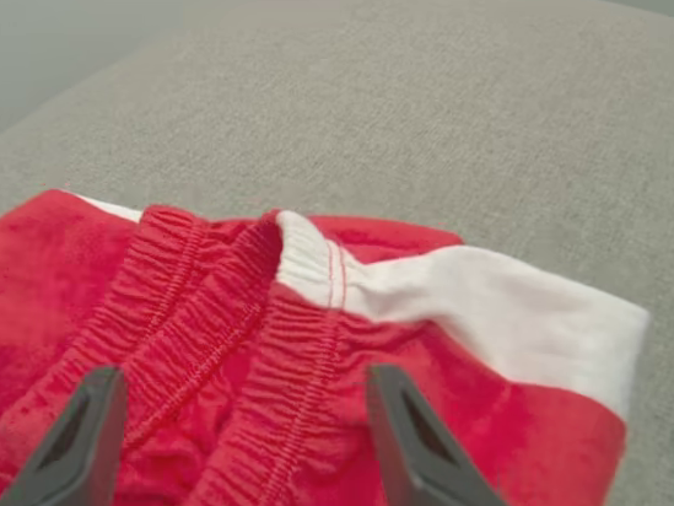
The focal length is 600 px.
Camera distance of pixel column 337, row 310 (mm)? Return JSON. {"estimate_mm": 134}
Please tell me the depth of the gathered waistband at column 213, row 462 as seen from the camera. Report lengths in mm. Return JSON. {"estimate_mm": 118}
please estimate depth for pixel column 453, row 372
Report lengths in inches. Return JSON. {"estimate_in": 5.8}
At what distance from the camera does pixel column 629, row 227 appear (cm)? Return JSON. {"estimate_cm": 27.1}
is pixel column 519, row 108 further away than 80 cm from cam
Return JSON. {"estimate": false}
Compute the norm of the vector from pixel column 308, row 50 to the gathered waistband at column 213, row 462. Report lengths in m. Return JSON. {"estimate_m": 0.321}
